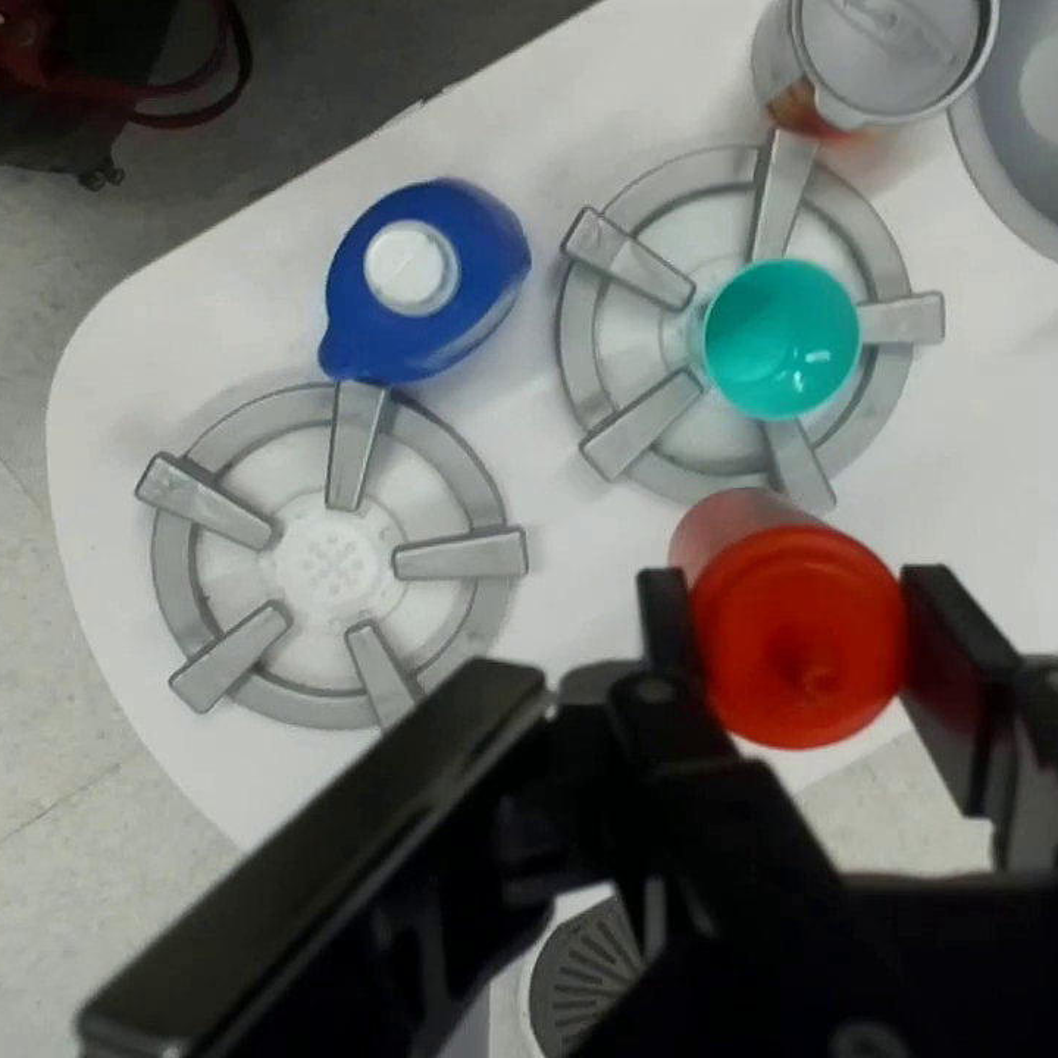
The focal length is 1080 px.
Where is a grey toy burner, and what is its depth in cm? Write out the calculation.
Location: (338, 545)
Opposite edges: (156, 590), (512, 526)
Span in the image = √((512 − 156)² + (590 − 526)²) = 362 px
Physical span ≈ 13.4 cm
Depth = focal length × physical span ÷ span in the image = 1080 × 13.4 ÷ 362 = 40.0 cm
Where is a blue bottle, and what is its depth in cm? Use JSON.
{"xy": [429, 269], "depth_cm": 26.9}
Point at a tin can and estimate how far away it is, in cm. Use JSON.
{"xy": [867, 63], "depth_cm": 33.4}
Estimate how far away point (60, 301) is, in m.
0.808
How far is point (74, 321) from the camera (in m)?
0.811
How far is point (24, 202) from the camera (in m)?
0.793
